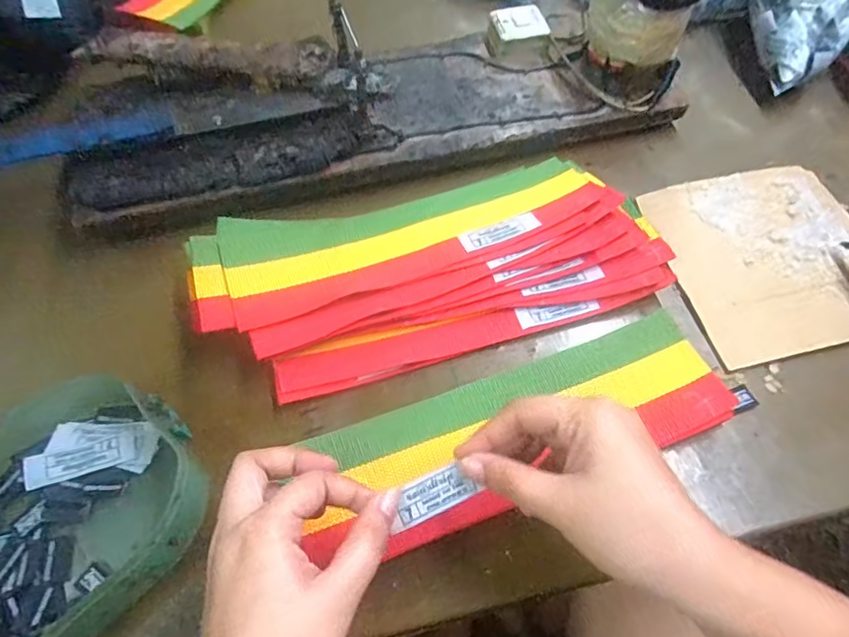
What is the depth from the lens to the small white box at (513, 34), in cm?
50.2
